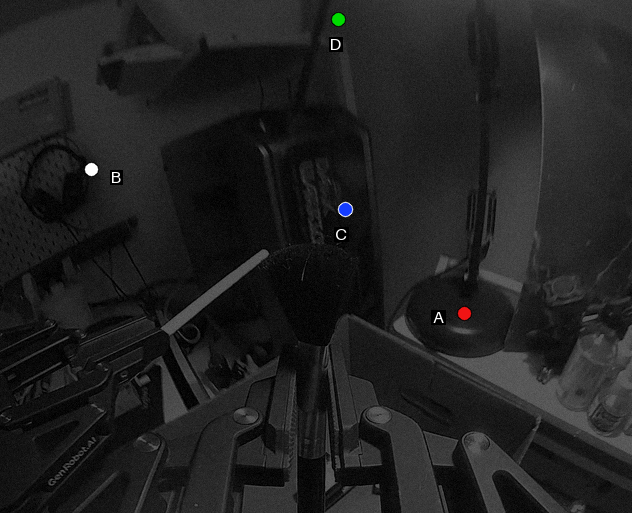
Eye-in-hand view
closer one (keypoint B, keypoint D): keypoint D
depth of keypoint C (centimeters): 43
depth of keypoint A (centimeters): 35
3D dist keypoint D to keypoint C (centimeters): 35
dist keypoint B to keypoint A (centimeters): 89
